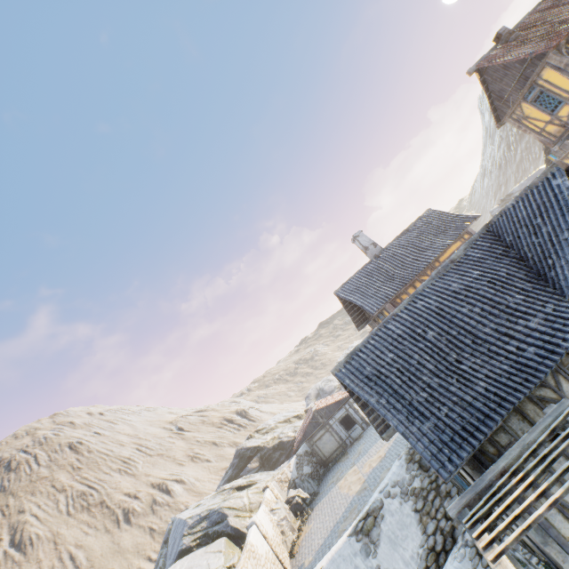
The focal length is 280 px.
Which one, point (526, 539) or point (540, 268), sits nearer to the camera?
point (526, 539)

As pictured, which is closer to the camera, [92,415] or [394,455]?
[394,455]

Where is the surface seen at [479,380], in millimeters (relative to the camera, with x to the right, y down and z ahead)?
(4708, 2327, 6863)

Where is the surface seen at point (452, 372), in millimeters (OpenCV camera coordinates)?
(4347, 2294, 7379)

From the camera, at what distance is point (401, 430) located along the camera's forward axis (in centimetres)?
684

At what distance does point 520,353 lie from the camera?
6.82m

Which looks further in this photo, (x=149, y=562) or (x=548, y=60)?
(x=149, y=562)

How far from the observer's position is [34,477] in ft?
183

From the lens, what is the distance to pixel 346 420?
32875 millimetres

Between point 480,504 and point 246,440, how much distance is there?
133 feet

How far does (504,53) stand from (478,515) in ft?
68.0

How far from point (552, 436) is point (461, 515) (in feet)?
7.50

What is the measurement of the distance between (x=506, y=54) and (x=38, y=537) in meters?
74.8

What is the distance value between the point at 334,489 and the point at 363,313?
1316 centimetres

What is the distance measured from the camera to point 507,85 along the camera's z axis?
15.6 meters

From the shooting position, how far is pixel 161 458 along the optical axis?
5800 cm

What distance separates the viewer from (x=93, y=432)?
68.8 meters

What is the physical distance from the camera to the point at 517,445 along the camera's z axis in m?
5.60

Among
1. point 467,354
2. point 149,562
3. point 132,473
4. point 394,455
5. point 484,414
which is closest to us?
point 484,414

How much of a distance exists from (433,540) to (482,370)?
211 inches

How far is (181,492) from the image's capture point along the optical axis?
4681 centimetres

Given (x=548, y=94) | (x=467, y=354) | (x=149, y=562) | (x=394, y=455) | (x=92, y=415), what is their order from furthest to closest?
(x=92, y=415) > (x=149, y=562) > (x=394, y=455) > (x=548, y=94) > (x=467, y=354)

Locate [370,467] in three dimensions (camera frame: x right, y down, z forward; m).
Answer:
(5.83, 12.42, 19.34)
